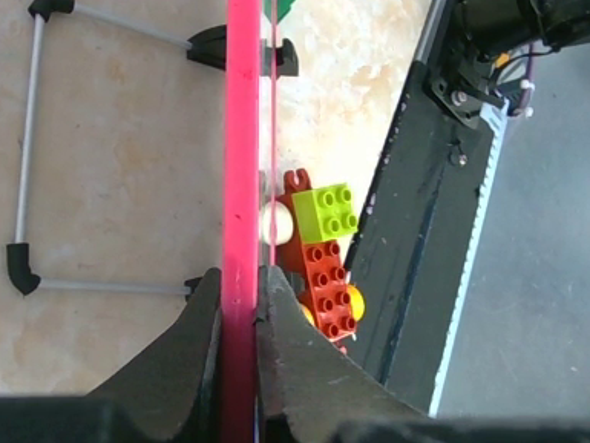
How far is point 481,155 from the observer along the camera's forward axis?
60.2 centimetres

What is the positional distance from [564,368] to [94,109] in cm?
51.5

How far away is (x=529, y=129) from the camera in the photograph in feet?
2.190

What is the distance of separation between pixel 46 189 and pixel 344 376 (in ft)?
0.900

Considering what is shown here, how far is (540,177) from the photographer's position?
67.0cm

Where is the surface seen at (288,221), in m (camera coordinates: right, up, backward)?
(-0.005, 0.000, -0.407)

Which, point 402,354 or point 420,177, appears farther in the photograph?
point 420,177

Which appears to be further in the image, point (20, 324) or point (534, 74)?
point (534, 74)

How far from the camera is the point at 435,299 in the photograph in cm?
53.2

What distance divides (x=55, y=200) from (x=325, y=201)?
0.155 meters

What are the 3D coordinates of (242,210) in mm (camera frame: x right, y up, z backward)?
(-10, 2, -120)

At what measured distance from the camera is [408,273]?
516 mm

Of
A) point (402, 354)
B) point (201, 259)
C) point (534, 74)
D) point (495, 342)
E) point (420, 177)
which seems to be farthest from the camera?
point (534, 74)

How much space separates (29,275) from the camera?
12.30 inches

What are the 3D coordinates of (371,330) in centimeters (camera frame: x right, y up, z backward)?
(5.3, -7.7, -48.2)

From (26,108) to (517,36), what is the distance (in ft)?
1.347

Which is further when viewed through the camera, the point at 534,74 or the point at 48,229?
the point at 534,74

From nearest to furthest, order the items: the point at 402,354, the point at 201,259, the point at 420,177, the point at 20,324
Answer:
the point at 20,324
the point at 201,259
the point at 402,354
the point at 420,177

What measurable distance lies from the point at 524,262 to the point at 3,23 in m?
0.492

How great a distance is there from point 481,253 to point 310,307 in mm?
494

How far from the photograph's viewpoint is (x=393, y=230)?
0.511 metres

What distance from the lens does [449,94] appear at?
573 mm

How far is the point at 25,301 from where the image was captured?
1.028ft
